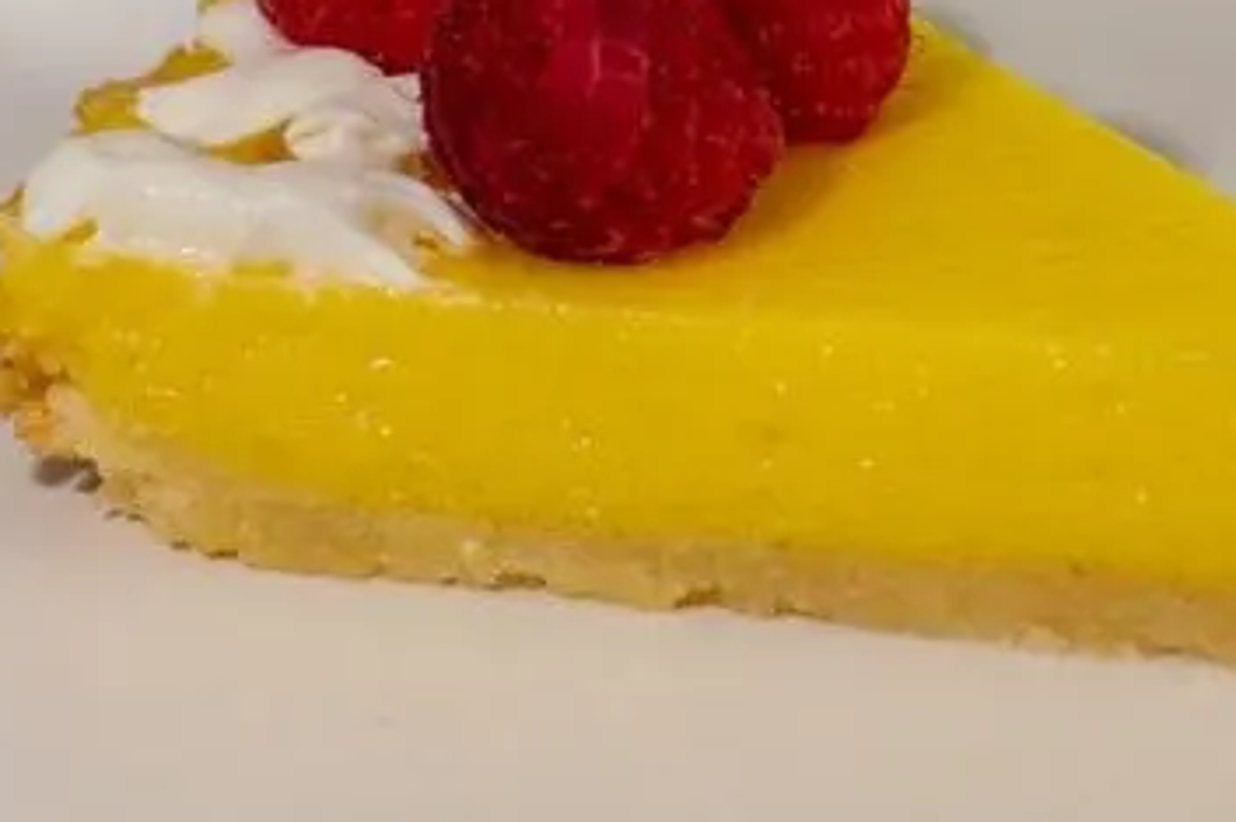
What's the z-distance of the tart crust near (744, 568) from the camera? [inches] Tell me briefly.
The camera is separated from the tart crust near (744, 568) by 20.2 inches.
